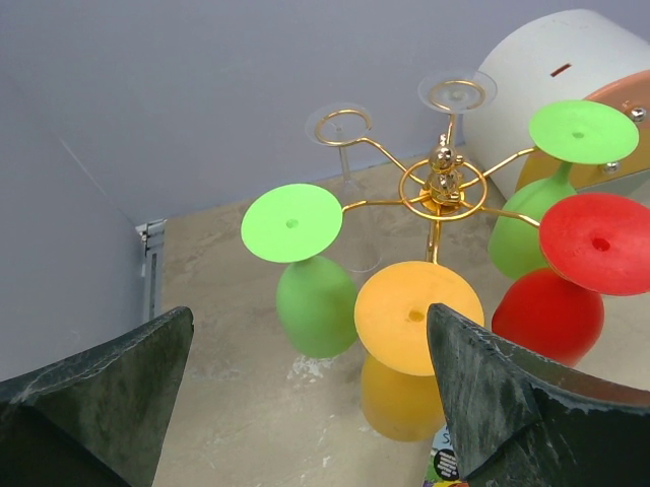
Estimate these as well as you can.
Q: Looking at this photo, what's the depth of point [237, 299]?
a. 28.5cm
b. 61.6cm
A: b. 61.6cm
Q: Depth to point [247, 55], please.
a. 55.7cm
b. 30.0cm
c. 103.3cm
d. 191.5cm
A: a. 55.7cm
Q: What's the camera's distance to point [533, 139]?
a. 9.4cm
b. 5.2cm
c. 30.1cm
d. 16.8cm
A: c. 30.1cm
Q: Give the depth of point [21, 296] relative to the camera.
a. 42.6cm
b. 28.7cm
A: a. 42.6cm
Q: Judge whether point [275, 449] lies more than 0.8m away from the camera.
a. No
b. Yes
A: a. No
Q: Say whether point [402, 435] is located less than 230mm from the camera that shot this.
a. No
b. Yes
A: a. No
